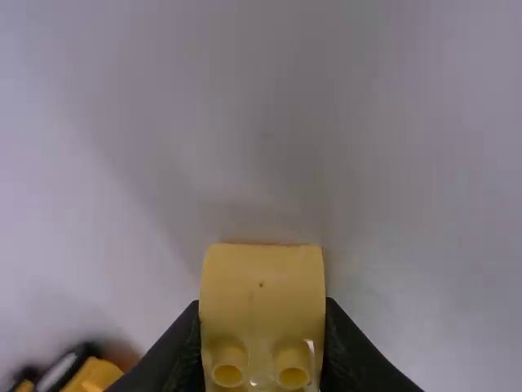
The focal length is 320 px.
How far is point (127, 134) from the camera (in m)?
0.08
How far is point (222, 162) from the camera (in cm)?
8.3
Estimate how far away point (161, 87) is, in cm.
7.7
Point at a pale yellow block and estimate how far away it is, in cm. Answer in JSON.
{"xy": [263, 298], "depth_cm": 8.0}
